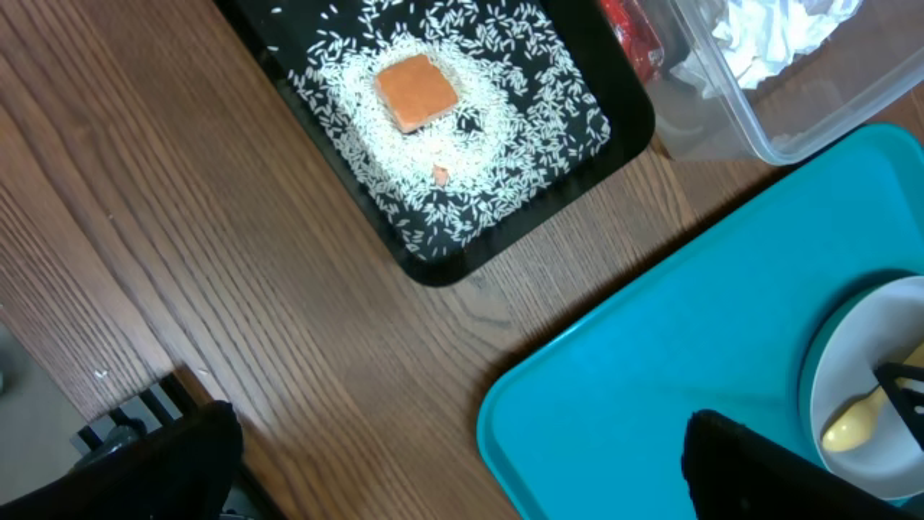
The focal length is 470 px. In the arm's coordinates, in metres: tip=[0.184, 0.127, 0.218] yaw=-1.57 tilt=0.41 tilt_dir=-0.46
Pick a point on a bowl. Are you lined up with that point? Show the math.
Bowl: at (871, 332)
Spot straight below the gripper: (398, 280)
Gap right in the image: about 0.385 m
Gap up in the image: about -0.049 m
Image right, in the arm's axes = (cos(yaw), sin(yaw)) = (cos(-1.57), sin(-1.57)) = (0.001, -1.000)
Image up, in the arm's axes = (-sin(yaw), cos(yaw)) = (1.000, 0.001)
Move = gap right * image right + gap up * image up = 0.385 * (0.001, -1.000) + (-0.049) * (1.000, 0.001) = (-0.049, -0.385) m
New position = tip + move = (0.184, 0.127) + (-0.049, -0.385) = (0.135, -0.258) m
Distance to move = sqrt((-0.049)^2 + (-0.385)^2) = 0.388 m
Lined up (within 0.02 m)? 0.388 >= 0.02, so no
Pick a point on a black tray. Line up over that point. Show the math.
Black tray: at (275, 35)
Spot straight below the gripper: (398, 280)
Gap right in the image: about -0.076 m
Gap up in the image: about 0.153 m
Image right, in the arm's axes = (cos(yaw), sin(yaw)) = (cos(-1.57), sin(-1.57)) = (0.001, -1.000)
Image up, in the arm's axes = (-sin(yaw), cos(yaw)) = (1.000, 0.001)
Move = gap right * image right + gap up * image up = -0.076 * (0.001, -1.000) + 0.153 * (1.000, 0.001) = (0.153, 0.076) m
New position = tip + move = (0.184, 0.127) + (0.153, 0.076) = (0.337, 0.203) m
Distance to move = sqrt(0.153^2 + 0.076^2) = 0.171 m
Lined up before moving (within 0.02 m)? 0.171 >= 0.02, so no
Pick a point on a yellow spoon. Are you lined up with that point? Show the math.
Yellow spoon: at (852, 428)
Spot straight below the gripper: (398, 280)
Gap right in the image: about 0.369 m
Gap up in the image: about -0.127 m
Image right, in the arm's axes = (cos(yaw), sin(yaw)) = (cos(-1.57), sin(-1.57)) = (0.001, -1.000)
Image up, in the arm's axes = (-sin(yaw), cos(yaw)) = (1.000, 0.001)
Move = gap right * image right + gap up * image up = 0.369 * (0.001, -1.000) + (-0.127) * (1.000, 0.001) = (-0.127, -0.369) m
New position = tip + move = (0.184, 0.127) + (-0.127, -0.369) = (0.057, -0.242) m
Distance to move = sqrt((-0.127)^2 + (-0.369)^2) = 0.390 m
Lined up (within 0.02 m)? 0.390 >= 0.02, so no
